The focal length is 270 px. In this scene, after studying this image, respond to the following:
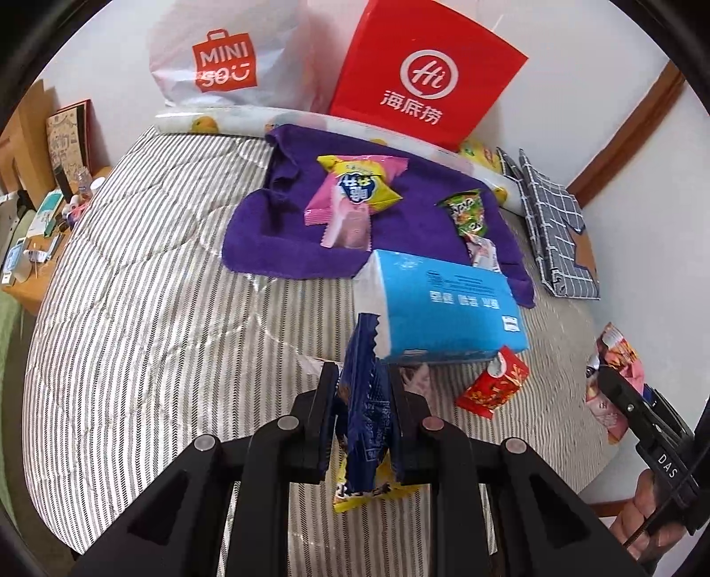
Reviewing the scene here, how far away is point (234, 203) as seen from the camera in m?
0.26

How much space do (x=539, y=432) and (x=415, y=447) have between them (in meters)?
0.30

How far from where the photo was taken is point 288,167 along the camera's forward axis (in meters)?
0.28

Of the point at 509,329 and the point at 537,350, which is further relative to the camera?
the point at 537,350

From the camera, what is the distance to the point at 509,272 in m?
0.33

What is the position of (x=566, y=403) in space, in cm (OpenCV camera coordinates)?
(30.0, 14.7, 29.5)

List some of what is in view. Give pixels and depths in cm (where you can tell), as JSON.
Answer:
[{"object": "wooden bedside table", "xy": [33, 289]}, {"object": "blue tissue pack", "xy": [448, 306], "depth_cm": 20.7}, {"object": "green packet", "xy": [466, 213], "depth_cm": 33.3}, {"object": "red packet", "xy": [493, 384], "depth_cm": 21.8}, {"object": "dark blue snack packet", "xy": [371, 426], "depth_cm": 8.5}, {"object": "purple towel", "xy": [413, 222], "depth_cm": 33.0}]

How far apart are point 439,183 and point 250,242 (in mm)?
311

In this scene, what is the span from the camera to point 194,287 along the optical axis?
203 millimetres

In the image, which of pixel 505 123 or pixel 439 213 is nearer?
pixel 439 213

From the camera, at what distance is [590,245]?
1.583 feet

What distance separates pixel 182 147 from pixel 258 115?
11.3cm

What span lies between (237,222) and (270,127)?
0.623 feet

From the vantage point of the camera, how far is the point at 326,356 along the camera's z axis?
219 millimetres

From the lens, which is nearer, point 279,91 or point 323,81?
point 279,91

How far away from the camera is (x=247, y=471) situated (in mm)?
52

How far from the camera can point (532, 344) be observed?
1.043 ft

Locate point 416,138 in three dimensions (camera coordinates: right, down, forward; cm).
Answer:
(9.2, -27.0, 38.5)
